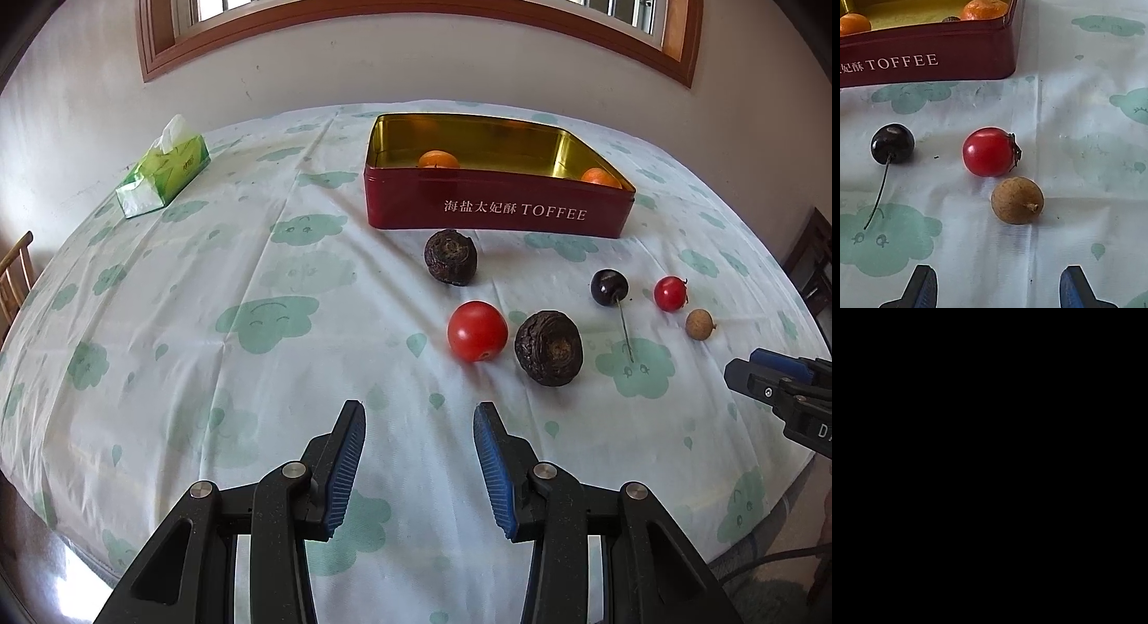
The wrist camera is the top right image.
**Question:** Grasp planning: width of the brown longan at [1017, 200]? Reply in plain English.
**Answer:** The breadth of the brown longan at [1017, 200] is about 1.0 inches.

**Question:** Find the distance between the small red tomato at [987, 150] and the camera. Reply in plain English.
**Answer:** The photo places the small red tomato at [987, 150] at a depth of 6.9 inches.

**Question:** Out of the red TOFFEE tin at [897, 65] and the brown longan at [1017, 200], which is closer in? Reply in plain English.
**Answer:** In this photo, of the red TOFFEE tin at [897, 65] and the brown longan at [1017, 200], the one closer to the camera is the brown longan.

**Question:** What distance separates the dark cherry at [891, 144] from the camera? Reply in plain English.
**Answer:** Relative to the camera, the dark cherry at [891, 144] sits at a depth of 7.4 inches.

